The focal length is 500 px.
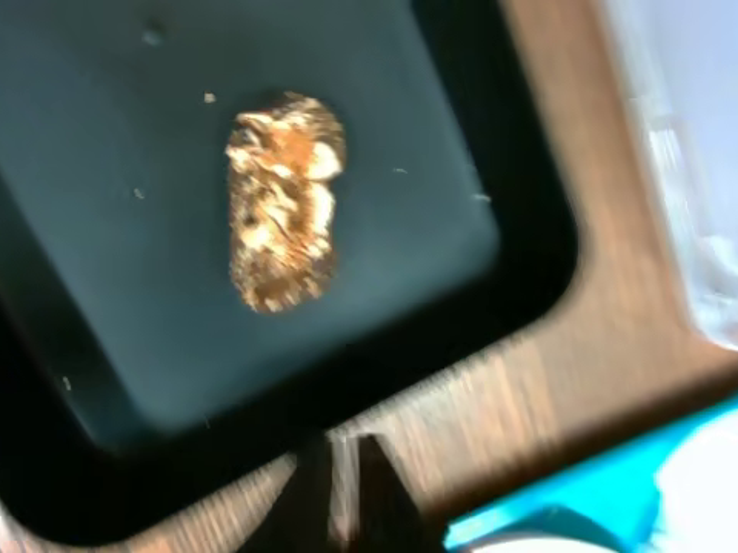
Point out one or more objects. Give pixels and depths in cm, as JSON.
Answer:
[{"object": "black bin", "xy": [54, 413], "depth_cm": 16.4}, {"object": "golden food scrap", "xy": [285, 197], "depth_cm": 17.0}]

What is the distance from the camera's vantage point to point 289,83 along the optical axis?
0.567 ft

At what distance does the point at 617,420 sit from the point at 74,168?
0.238 m

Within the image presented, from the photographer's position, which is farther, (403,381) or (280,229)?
(403,381)

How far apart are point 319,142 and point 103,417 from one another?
123 millimetres

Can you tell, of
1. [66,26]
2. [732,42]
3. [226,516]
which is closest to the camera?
[66,26]

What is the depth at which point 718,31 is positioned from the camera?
0.204m

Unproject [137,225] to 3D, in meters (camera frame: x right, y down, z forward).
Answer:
(-0.079, -0.017, 0.166)

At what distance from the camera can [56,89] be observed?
15.5cm

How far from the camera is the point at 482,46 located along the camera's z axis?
16.4cm

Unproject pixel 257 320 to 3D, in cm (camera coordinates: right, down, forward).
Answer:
(-4.1, 1.6, 18.0)

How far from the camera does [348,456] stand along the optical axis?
195 millimetres

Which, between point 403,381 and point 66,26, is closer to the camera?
point 66,26

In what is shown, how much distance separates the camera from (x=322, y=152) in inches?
6.84

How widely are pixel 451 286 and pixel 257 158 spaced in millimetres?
87

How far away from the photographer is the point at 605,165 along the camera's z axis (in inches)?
8.17

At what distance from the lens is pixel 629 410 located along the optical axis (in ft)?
0.737
